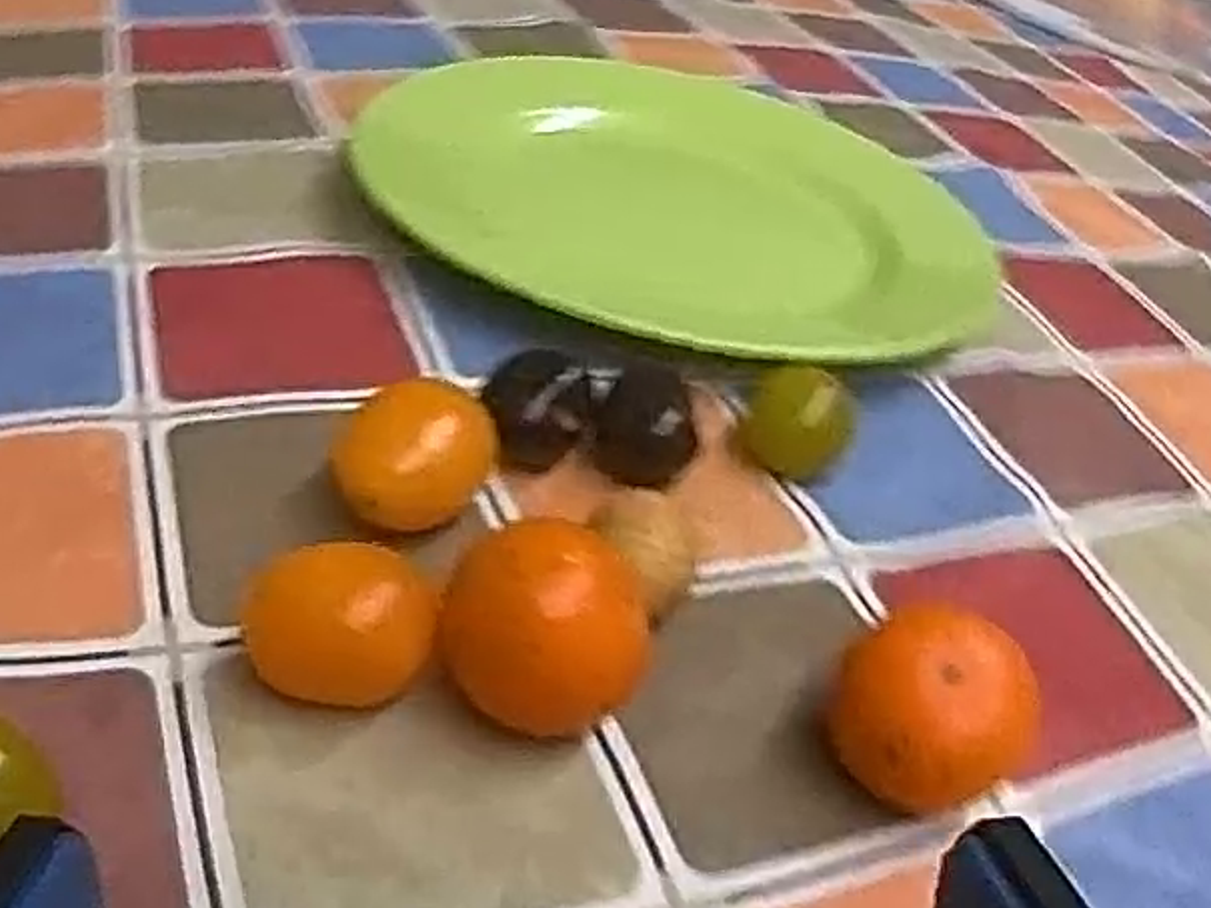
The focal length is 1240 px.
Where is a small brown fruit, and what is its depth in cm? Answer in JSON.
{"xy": [651, 535], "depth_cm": 24.7}
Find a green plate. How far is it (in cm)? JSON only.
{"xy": [683, 209], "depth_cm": 41.7}
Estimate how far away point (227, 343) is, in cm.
31.6
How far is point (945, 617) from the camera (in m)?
0.224
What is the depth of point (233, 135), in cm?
42.2
